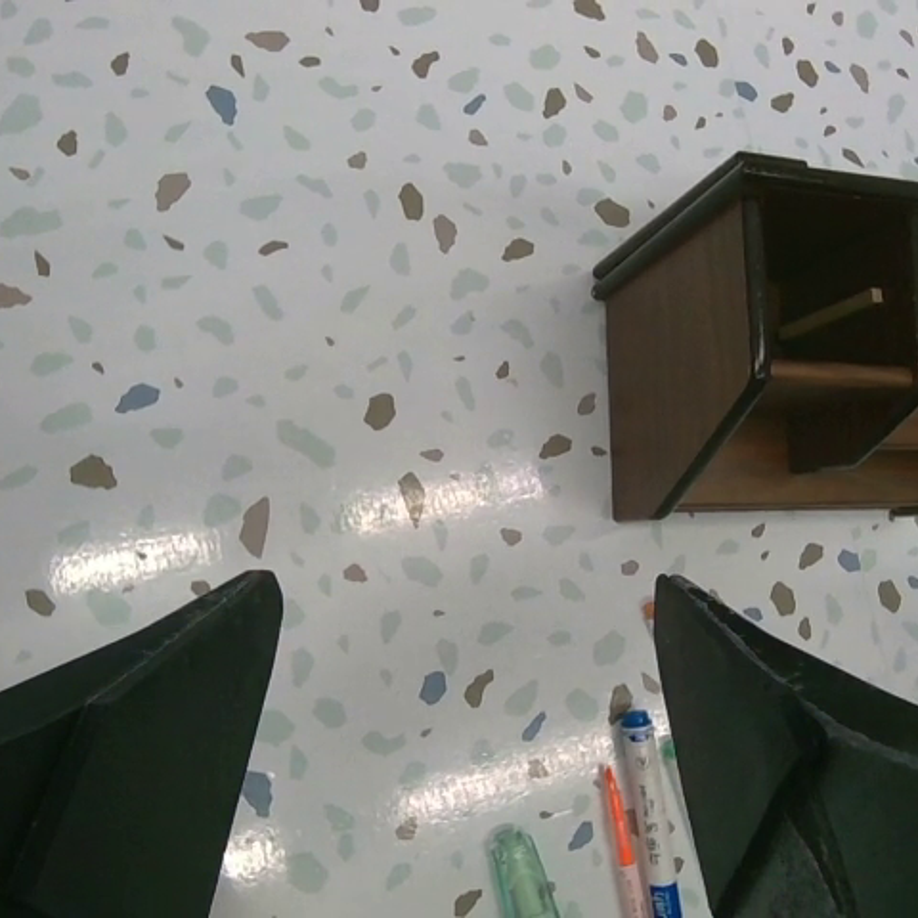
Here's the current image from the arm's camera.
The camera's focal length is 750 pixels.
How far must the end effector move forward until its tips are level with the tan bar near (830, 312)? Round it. 19 centimetres.
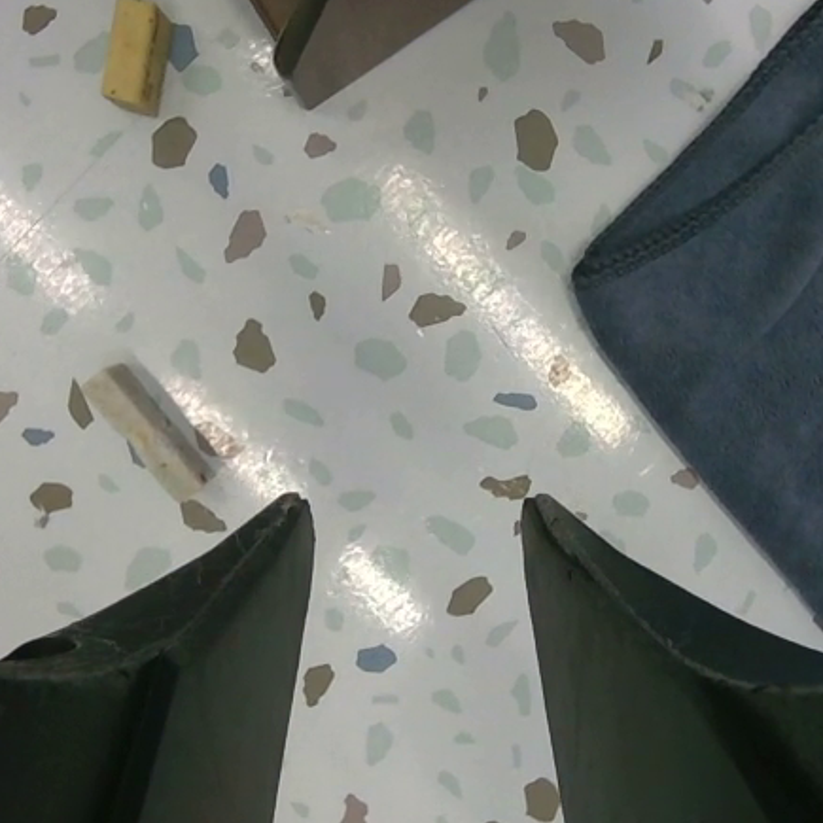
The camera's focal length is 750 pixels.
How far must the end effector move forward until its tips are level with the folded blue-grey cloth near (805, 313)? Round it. 12 centimetres.
